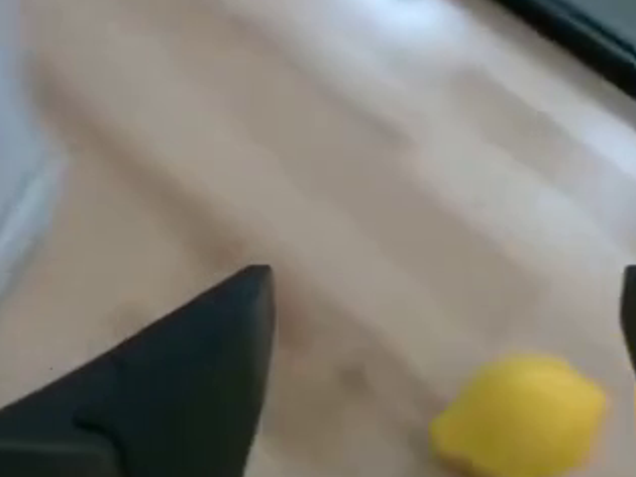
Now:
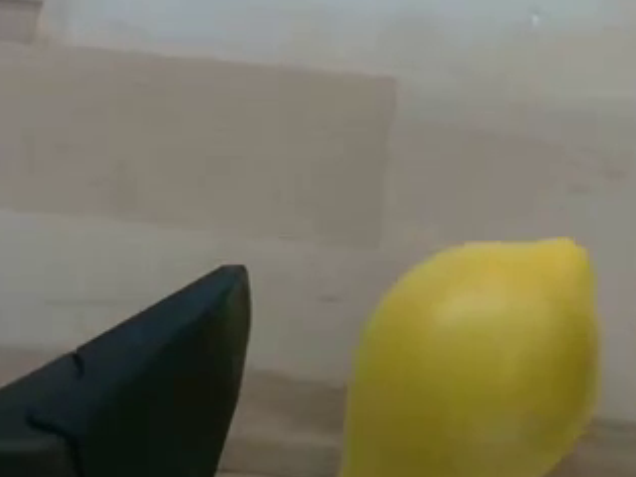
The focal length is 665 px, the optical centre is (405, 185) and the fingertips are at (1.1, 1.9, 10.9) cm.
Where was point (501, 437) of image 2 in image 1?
[526, 444]
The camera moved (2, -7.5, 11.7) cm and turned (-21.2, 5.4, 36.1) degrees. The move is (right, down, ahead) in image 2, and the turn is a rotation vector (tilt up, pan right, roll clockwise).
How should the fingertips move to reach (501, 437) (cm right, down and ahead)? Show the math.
Same point in image 1: (526, 444)
Lens distortion: small
Without the rotation = (526, 444) rotated by (21.2, -5.4, -36.1) degrees = (509, 106)
Disparity in y = 106 − 437 = -331 px
Pixels from centre = 106 − 185 = -79 px
Depth = (focal length × move down − pixels from centre × move ahead) / disparity = (665 × (-7.5) − (-79) × 11.7) / (-331) = (-4987.5 − (-924.3)) / (-331) = -4063.2 / (-331) = 12.3 cm
Right of the camera = (x − centre x) × depth / focal length = (501 − 405) × 12.3 / 665 = 1.8 cm
Down from the camera = (y − centre y) × depth / focal length = (437 − 185) × 12.3 / 665 = 4.7 cm
Offset = (right, down, depth) − fingertips = (1.8, 4.7, 12.3) − (1.1, 1.9, 10.9) = (0.7, 2.8, 1.4) cm
Would closing now pinch that exact spot? no
